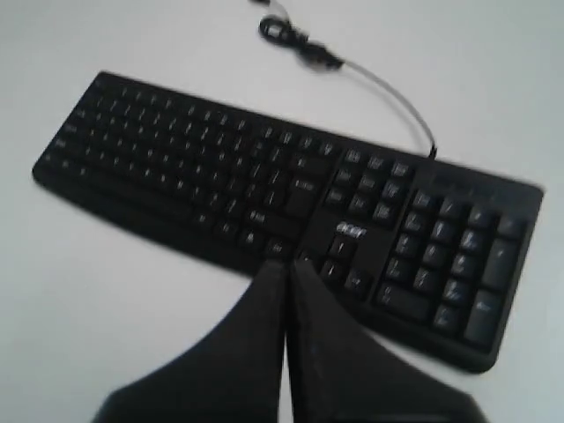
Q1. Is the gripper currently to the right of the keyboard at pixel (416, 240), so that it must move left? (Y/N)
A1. N

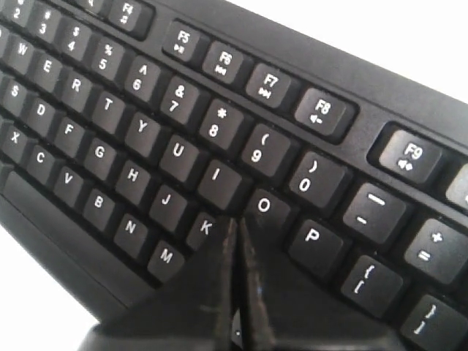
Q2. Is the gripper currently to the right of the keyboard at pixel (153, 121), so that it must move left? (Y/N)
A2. Y

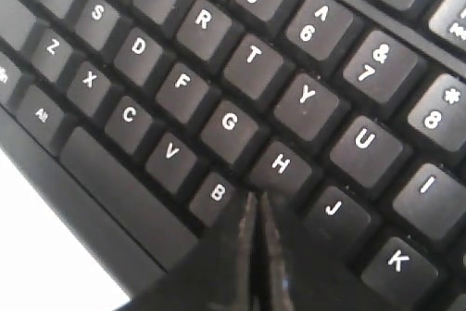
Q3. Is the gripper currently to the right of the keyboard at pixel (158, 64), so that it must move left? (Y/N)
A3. Y

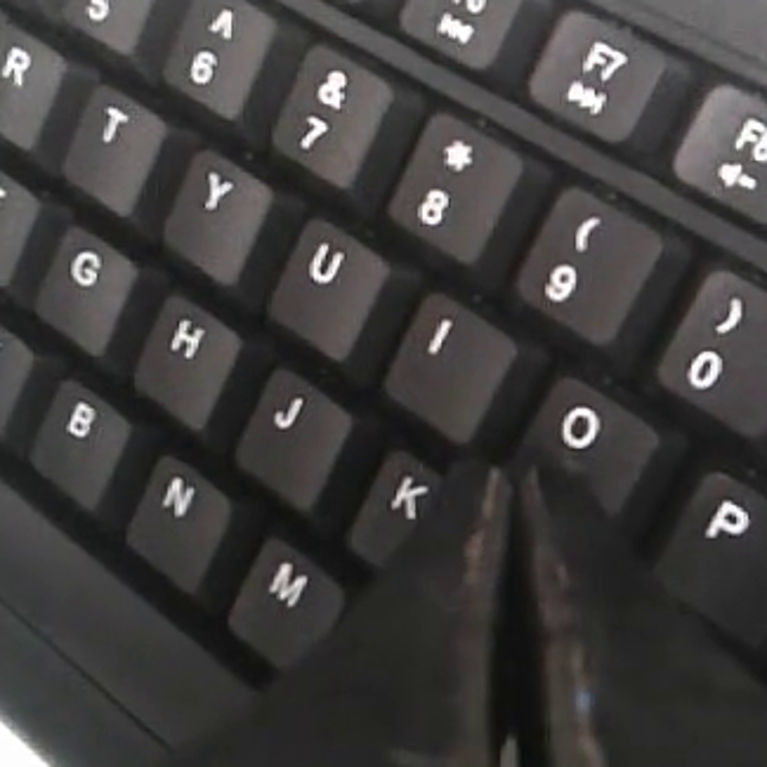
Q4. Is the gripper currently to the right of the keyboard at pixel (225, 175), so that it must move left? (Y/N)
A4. Y

